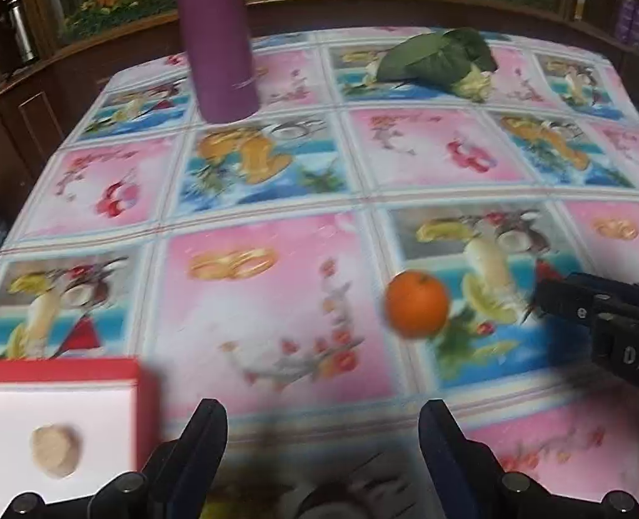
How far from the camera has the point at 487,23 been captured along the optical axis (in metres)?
1.019

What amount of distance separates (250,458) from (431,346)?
0.104 m

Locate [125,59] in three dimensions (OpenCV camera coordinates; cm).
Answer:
(-62.3, -67.0, 102.2)

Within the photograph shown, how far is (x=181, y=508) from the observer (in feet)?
0.224

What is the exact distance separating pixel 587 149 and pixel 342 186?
273mm

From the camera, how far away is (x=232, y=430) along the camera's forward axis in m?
0.163

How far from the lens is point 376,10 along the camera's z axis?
1.009 m

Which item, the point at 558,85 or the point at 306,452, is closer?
the point at 306,452

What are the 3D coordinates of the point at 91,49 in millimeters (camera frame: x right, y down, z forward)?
(-732, -712, 961)

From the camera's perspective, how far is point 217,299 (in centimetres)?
21.3

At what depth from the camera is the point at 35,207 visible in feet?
0.911

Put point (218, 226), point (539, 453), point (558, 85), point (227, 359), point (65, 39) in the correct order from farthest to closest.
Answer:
point (65, 39) > point (558, 85) > point (218, 226) > point (227, 359) > point (539, 453)

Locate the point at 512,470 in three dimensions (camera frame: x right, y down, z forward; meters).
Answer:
(0.089, 0.093, 0.140)

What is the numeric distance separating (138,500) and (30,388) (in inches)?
6.32

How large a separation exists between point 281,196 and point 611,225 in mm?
261

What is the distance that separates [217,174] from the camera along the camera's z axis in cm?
29.4

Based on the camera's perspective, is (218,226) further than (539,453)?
Yes

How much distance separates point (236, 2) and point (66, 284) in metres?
0.266

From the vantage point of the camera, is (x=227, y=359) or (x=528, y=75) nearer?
(x=227, y=359)

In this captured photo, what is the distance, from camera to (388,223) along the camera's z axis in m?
0.245

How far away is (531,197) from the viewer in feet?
0.862

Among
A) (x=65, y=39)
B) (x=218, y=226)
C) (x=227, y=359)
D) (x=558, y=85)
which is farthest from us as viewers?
(x=65, y=39)

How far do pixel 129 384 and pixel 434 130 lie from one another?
31.1 cm
